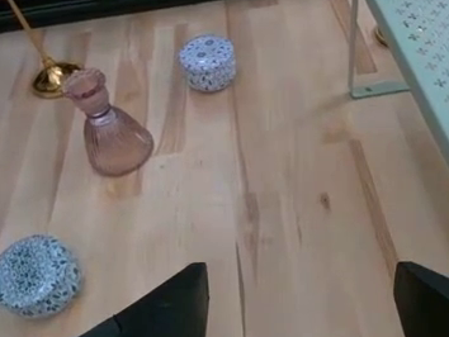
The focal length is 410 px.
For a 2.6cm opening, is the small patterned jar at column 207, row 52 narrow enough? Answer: No.
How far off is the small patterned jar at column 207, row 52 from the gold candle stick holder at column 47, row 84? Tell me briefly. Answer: It's about 21.1cm.
